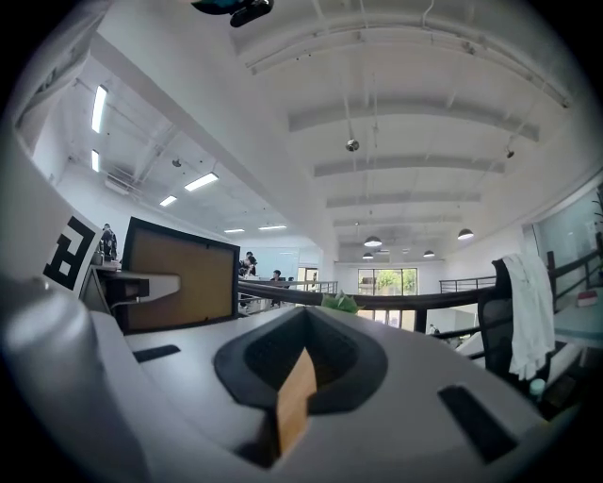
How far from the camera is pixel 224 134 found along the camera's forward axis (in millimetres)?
1083

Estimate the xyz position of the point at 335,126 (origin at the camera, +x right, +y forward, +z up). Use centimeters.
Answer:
(56.4, 217.2, 202.5)

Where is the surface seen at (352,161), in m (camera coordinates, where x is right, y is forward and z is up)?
(1.135, 3.041, 1.811)

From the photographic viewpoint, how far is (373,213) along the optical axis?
472.3 centimetres

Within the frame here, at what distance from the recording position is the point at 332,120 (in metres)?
1.928

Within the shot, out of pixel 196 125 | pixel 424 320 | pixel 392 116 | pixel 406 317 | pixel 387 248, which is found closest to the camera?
pixel 424 320

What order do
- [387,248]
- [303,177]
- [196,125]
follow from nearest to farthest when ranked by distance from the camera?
[196,125], [303,177], [387,248]

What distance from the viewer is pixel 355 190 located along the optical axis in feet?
12.886

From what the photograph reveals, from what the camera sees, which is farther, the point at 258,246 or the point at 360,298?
the point at 258,246

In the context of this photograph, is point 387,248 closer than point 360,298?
No

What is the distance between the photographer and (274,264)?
18.259ft

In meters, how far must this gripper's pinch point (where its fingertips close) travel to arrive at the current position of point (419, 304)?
0.784

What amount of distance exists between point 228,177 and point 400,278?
23.253 feet

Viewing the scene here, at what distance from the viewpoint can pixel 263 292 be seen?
85.6 centimetres

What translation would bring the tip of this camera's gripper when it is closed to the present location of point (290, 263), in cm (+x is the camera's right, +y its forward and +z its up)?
(-54.7, 538.9, -93.9)

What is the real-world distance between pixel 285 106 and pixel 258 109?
68.9 centimetres

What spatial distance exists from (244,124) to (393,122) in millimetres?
2449

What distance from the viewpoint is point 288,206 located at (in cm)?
238.9

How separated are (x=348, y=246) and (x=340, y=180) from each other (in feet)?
10.670

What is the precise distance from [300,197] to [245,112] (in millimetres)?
1799

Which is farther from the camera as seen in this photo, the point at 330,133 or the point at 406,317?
the point at 406,317

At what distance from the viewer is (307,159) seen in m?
3.086

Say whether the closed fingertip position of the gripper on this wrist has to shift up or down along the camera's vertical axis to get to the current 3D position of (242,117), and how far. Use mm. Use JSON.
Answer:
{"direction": "up", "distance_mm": 1422}

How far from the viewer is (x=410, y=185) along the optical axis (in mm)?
3348

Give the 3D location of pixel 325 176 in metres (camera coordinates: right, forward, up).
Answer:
(0.538, 3.514, 1.599)

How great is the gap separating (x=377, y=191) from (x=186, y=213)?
6.927 metres

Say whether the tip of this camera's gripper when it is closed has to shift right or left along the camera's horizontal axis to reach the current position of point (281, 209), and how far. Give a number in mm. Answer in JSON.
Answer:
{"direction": "left", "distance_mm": 387}
